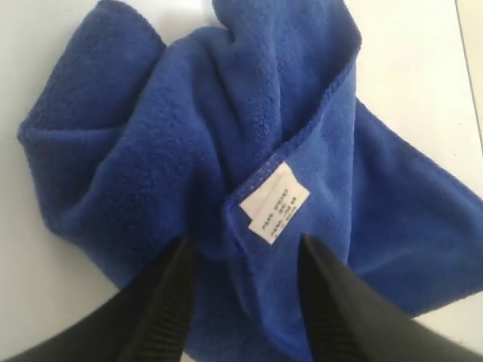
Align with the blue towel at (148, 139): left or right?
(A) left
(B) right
A
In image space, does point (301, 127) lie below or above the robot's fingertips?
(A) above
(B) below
A
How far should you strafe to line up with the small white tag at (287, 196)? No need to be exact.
Right: 18 mm
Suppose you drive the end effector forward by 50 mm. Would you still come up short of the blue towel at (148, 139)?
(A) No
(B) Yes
A
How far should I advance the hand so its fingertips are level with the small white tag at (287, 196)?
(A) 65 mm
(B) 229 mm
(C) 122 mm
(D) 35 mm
D
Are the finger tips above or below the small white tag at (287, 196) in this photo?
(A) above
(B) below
B
